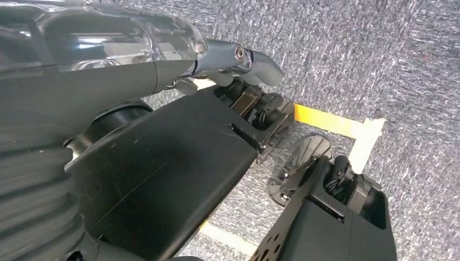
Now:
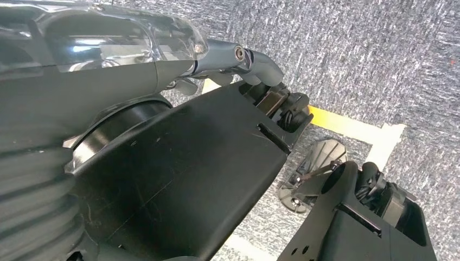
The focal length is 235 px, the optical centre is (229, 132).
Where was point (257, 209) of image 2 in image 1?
[249, 206]
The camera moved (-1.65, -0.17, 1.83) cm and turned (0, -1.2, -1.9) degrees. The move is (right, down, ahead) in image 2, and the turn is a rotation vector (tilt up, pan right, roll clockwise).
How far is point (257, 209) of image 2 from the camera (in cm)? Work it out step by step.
Same point in image 1: (249, 206)
Lens distortion: small
Corrected for the turn = (249, 206) rotated by (0, 1.2, 1.9) degrees = (251, 207)
Parallax in x = 251 - 257 = -6 px, too small to triangulate
Estimated depth ~ 70.9 cm
